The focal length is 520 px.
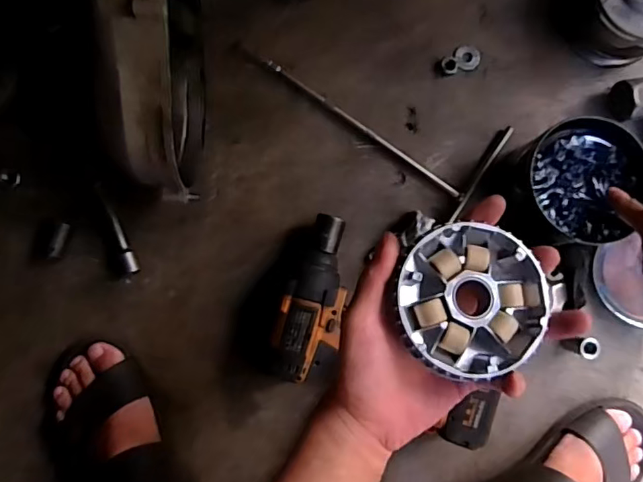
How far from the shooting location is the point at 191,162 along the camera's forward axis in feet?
1.83

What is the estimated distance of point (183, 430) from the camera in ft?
1.82

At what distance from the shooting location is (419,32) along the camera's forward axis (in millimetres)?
581

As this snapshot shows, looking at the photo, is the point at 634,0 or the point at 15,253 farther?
the point at 15,253

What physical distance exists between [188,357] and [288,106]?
0.957 ft

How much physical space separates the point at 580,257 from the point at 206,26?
0.46 metres

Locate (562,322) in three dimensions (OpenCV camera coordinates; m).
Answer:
(0.146, 0.049, 0.317)

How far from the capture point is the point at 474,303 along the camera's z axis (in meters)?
0.34

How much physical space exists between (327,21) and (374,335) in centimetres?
38.7

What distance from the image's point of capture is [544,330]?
1.036 ft

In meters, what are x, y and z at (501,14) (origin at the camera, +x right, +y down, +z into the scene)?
(0.207, -0.261, 0.596)

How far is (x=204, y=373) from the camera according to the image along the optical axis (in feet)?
1.86

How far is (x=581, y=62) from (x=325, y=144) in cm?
31.2

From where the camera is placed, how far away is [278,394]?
58.1 centimetres

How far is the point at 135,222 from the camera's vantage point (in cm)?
55.4

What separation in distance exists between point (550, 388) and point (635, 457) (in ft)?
0.37

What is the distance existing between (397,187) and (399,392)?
0.30m

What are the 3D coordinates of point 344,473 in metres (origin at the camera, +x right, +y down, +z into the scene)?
(0.014, 0.141, 0.320)

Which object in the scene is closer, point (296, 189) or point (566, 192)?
point (566, 192)

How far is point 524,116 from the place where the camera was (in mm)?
588
